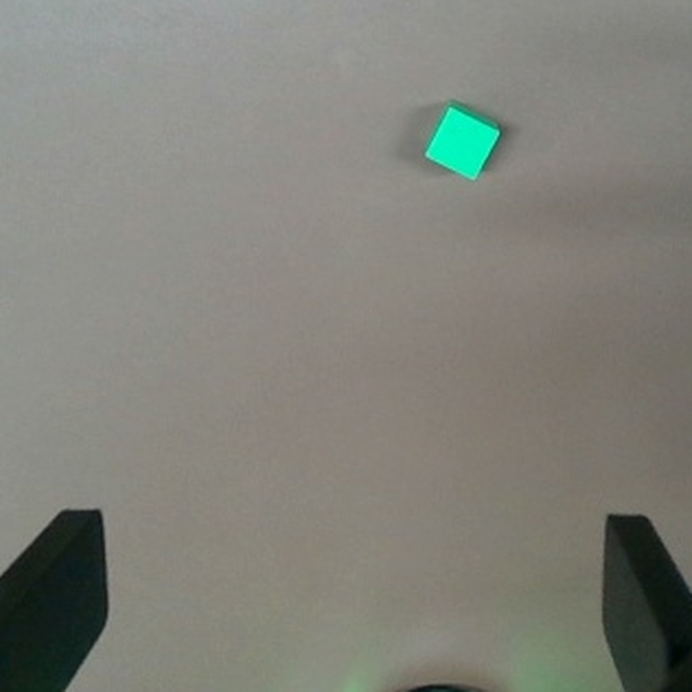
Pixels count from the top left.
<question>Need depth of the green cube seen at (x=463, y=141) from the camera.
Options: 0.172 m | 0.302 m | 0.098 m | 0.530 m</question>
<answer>0.530 m</answer>
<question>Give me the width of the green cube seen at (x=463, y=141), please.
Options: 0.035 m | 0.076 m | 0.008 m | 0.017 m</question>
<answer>0.035 m</answer>
